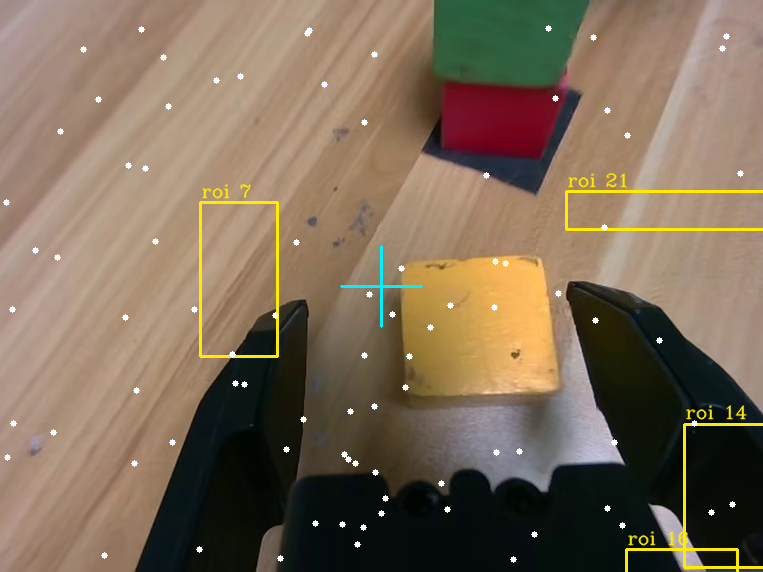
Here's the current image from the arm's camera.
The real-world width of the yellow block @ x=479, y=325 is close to 4.0 cm.
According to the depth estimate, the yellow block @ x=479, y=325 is 12.9 cm from the camera.
